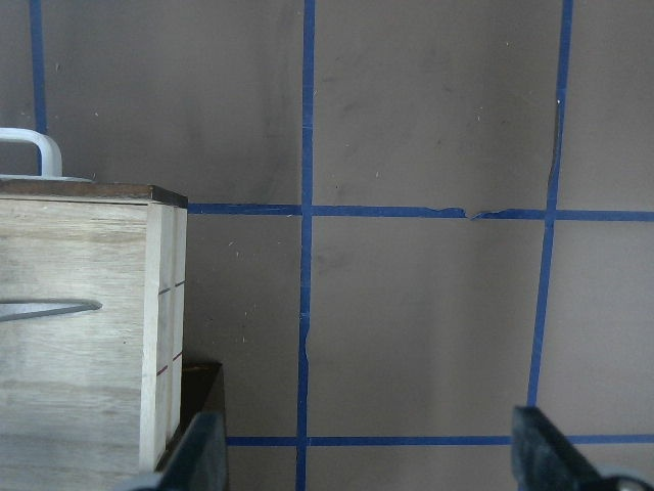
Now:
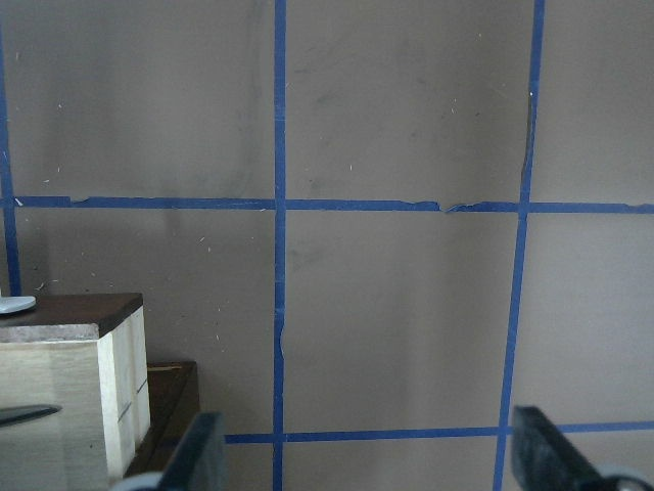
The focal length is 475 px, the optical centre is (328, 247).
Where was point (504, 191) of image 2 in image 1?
[530, 199]
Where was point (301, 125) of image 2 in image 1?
[329, 132]
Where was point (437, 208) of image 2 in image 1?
[463, 215]
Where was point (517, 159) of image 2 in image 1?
[544, 166]
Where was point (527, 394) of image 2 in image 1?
[553, 403]
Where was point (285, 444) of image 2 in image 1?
[309, 448]
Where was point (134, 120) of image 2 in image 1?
[167, 127]
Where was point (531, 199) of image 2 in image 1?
[558, 207]
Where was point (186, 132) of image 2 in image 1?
[216, 139]
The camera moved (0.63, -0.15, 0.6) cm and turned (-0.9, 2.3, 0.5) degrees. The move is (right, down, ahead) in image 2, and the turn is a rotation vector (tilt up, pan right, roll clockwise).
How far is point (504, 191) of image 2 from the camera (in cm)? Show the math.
Same point in image 1: (530, 199)
Lens distortion: small
Without the rotation = (530, 199) rotated by (0.9, -2.3, -0.5) degrees = (508, 191)
Disparity in x = 508 - 504 = 4 px, too small to triangulate
Depth ≈ 46.0 cm
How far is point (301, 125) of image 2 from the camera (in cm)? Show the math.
Same point in image 1: (329, 132)
Lens distortion: small
Without the rotation = (329, 132) rotated by (0.9, -2.3, -0.5) degrees = (309, 124)
Disparity in x = 309 - 301 = 8 px, too small to triangulate
Depth ≈ 43.4 cm
